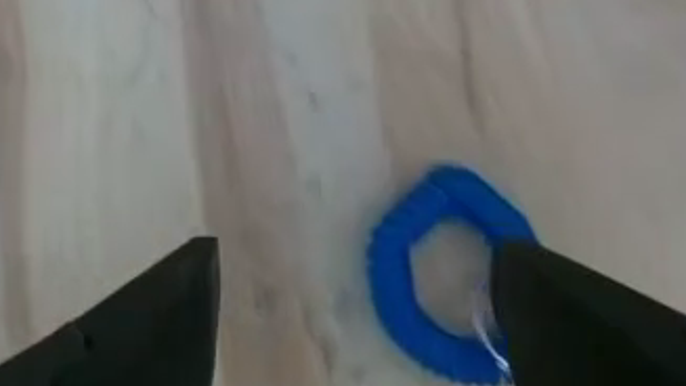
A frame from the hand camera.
1. If I'm looking through this camera, how far away is the surface at (175, 59)?
A) 16.1 cm
B) 9.3 cm
A)
2. What's the depth to the surface at (674, 137)?
A) 2.2 cm
B) 9.2 cm
C) 18.8 cm
D) 4.5 cm
C)
3. distance from camera to the surface at (34, 254)?
A) 8.3 cm
B) 4.6 cm
C) 15.2 cm
D) 27.7 cm
C)
4. Could you estimate how far the surface at (651, 265) is from the camera?
A) 18.4 cm
B) 34.8 cm
C) 9.8 cm
A)
5. Which has the larger distance to the camera, the surface at (139, 315) or the surface at (208, 198)?
A) the surface at (208, 198)
B) the surface at (139, 315)
A)
